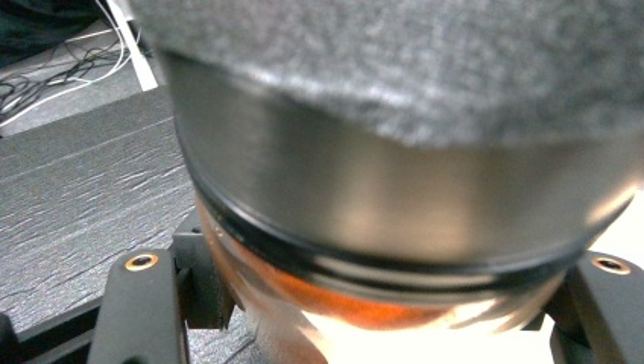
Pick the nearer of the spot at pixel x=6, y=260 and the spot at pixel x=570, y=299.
spot at pixel x=570, y=299
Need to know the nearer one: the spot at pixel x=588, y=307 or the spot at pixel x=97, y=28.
spot at pixel x=588, y=307
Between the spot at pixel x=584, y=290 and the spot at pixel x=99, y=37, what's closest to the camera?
spot at pixel x=584, y=290
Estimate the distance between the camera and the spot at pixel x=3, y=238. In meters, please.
0.170
